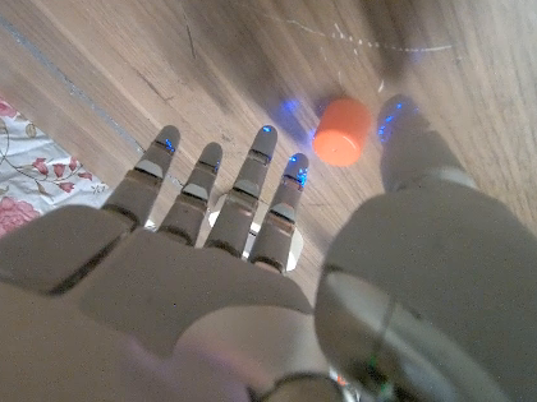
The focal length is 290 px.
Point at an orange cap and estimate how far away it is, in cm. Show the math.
Position in the image: (347, 120)
Edge pixels: (320, 123), (364, 140)
Span in the image = √((364 - 320)² + (140 - 123)²) = 47 px
Real span ≈ 2.4 cm
Distance from the camera = focal length × real span / span in the image = 290 × 2.4 / 47 = 14.8 cm
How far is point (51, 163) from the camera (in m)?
0.51
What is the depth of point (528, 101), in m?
0.12
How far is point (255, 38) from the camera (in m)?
0.16
